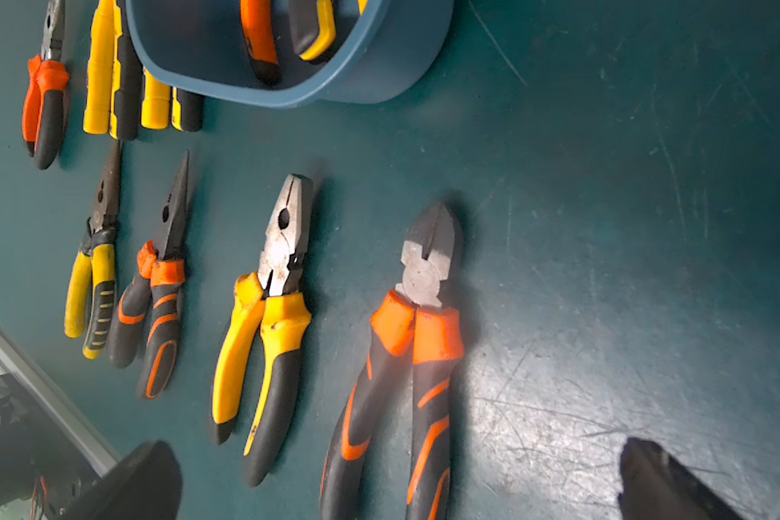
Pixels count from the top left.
What's the horizontal offset of the yellow pliers at (271, 309) from the tool tip in this view? A rough figure will do. Spell it out. -> Sixty-one millimetres to the left
How far is it, along the gripper's heading, from the fingertips to the yellow pliers at (271, 309)? A rough figure will do. Spell it out. -> One hundred thirty-four millimetres
